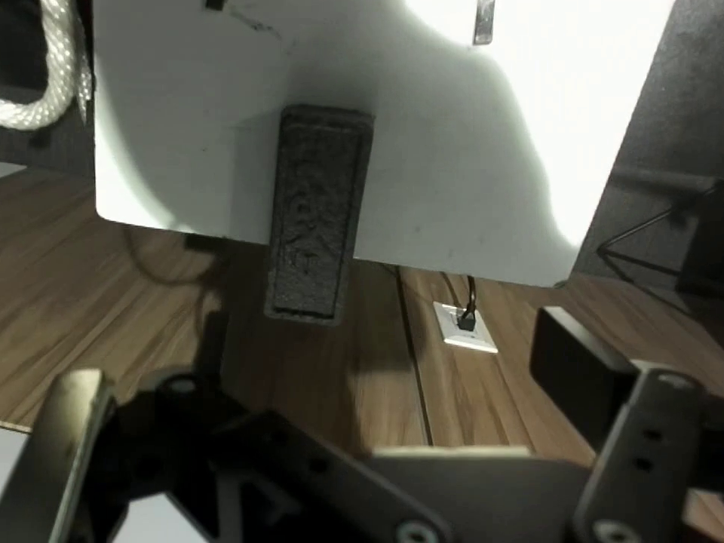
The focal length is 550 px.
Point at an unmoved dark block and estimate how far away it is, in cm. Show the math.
Pixel: (318, 214)
Edge pixels: (305, 322), (328, 107)
Apparent size = √((328 − 305)² + (322 − 107)²) = 216 px
Actual size ≈ 13.2 cm
Distance from the camera = focal length × actual size / apparent size = 550 × 13.2 / 216 = 33.6 cm
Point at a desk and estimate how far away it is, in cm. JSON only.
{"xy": [445, 188], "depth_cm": 32.4}
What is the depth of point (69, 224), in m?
1.05
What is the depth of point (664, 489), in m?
0.08
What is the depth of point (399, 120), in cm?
31.1
